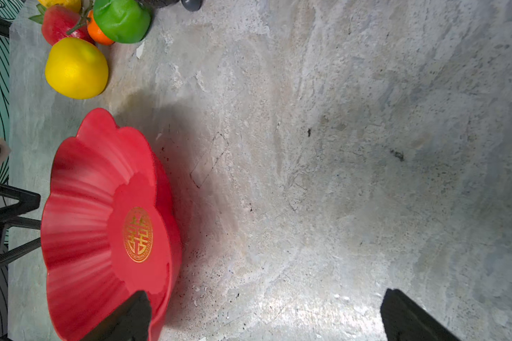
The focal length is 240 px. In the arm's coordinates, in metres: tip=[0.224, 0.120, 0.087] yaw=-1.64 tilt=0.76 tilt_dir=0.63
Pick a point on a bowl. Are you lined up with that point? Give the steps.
Bowl: pixel (107, 223)
Where the gripper would land if it went straight down: (325, 254)
Error right in the image ≈ -0.251 m
Error up in the image ≈ 0.007 m
Image right, in the arm's axes = (cos(yaw), sin(yaw)) = (cos(-1.64), sin(-1.64)) = (-0.069, -0.998)
Image up, in the arm's axes = (-sin(yaw), cos(yaw)) = (0.998, -0.069)
Move = error right × image right + error up × image up = -0.251 × (-0.069, -0.998) + 0.007 × (0.998, -0.069) = (0.024, 0.250) m
New position = tip + move = (0.224, 0.120) + (0.024, 0.250) = (0.248, 0.370) m
Length of the move = √(0.024² + 0.250²) = 0.251 m
Lined up (within 0.02 m)? 0.251 ≥ 0.02, so no
